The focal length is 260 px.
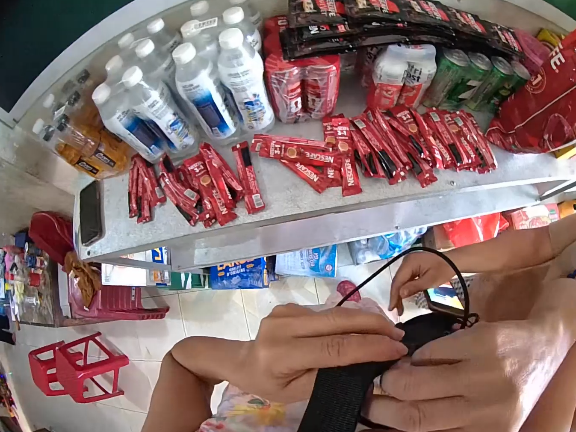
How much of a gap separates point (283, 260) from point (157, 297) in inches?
34.43

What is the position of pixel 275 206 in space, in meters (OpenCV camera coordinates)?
(-0.021, -0.016, 0.443)

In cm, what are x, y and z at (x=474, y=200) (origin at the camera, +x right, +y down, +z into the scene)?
(69.5, -7.2, 80.7)

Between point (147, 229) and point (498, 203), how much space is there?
44.79 inches

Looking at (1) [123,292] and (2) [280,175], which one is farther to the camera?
(1) [123,292]

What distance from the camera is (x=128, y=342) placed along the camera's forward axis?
4.748ft

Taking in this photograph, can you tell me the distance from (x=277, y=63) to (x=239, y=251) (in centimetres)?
63.2

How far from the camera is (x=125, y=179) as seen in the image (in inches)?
19.56

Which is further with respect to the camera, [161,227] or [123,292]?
[123,292]

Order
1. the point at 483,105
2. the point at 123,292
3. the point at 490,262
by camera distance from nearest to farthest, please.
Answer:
the point at 490,262 < the point at 483,105 < the point at 123,292

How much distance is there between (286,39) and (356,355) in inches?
16.55

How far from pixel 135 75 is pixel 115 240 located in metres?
0.33

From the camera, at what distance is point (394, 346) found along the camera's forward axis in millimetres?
122

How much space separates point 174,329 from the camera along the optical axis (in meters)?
1.41

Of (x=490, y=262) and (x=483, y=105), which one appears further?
(x=483, y=105)

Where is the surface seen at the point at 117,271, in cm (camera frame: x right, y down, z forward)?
(-60.6, 17.4, 76.3)

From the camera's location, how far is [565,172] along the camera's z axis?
388mm

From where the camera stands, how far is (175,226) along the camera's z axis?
45.8cm

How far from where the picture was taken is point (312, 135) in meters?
0.48

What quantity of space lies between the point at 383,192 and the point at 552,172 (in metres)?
0.49

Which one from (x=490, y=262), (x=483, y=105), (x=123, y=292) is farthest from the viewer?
(x=123, y=292)

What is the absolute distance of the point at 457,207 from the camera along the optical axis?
2.632 feet

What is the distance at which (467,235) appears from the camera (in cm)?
89.8
